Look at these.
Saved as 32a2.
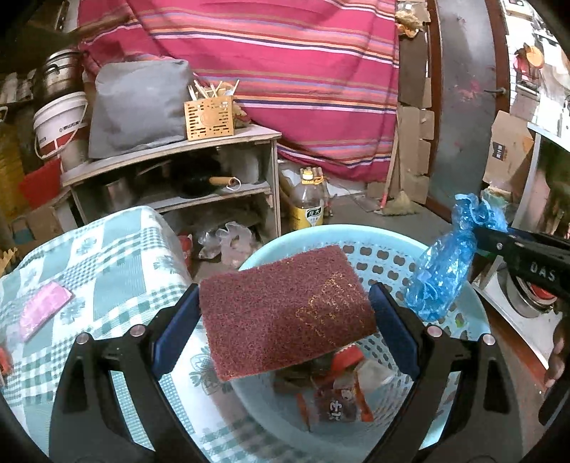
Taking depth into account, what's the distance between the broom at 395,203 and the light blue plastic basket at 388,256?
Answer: Approx. 1227 mm.
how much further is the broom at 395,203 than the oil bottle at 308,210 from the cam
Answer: Approx. 297 mm.
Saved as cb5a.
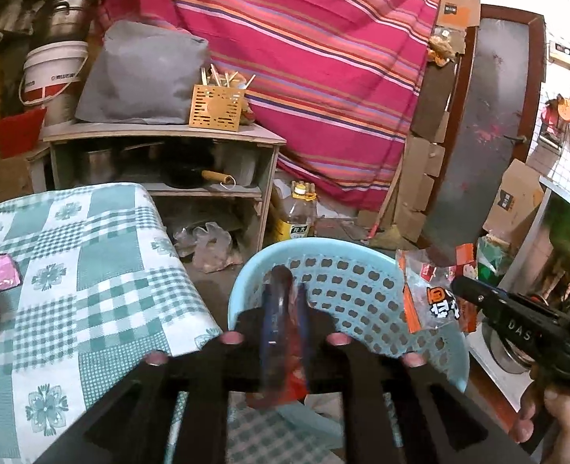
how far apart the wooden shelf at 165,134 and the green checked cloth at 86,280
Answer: Approx. 517 mm.
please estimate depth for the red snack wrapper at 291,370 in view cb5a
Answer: Approx. 79 mm.
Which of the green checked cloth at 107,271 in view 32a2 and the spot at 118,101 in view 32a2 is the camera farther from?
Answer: The spot at 118,101 in view 32a2.
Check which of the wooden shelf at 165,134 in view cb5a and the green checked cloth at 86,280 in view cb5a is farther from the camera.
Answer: The wooden shelf.
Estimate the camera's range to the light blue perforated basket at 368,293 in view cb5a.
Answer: Approx. 324 mm.
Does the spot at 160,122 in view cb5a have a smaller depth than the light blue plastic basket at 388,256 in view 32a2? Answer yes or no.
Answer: No.
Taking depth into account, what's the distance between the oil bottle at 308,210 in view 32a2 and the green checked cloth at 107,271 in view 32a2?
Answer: Approx. 880 mm.
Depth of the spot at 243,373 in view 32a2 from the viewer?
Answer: Approx. 80 mm.
